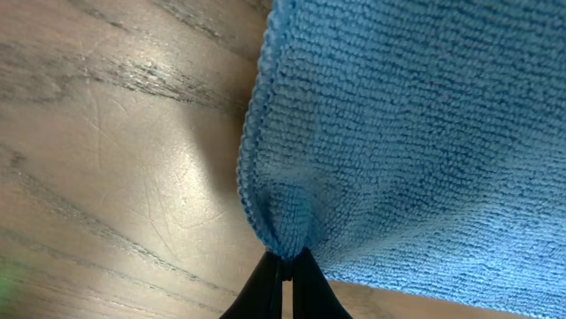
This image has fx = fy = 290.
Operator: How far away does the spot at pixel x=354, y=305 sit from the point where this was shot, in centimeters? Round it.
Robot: 11 cm
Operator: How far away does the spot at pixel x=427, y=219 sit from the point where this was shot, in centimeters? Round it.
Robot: 9 cm
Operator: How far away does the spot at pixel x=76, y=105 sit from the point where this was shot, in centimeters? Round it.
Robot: 7 cm
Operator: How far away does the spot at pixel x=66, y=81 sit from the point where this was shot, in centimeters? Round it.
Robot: 7 cm
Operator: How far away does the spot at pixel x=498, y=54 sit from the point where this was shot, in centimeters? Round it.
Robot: 6 cm
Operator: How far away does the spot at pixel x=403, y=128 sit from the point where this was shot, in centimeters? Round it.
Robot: 7 cm
